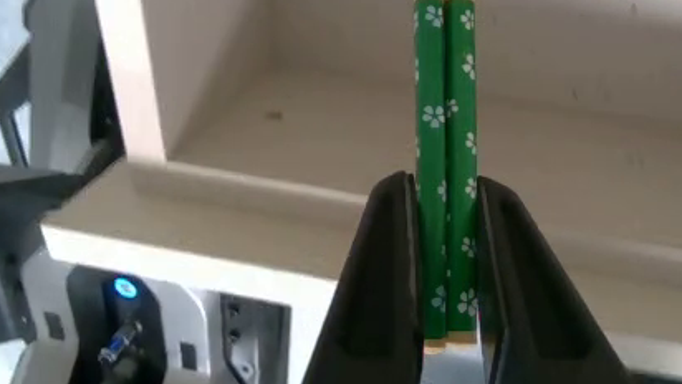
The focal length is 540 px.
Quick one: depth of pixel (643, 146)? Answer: 27.7 centimetres
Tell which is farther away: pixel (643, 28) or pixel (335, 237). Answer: pixel (643, 28)
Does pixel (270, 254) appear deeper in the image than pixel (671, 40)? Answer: no
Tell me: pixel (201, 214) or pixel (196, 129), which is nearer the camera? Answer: pixel (201, 214)
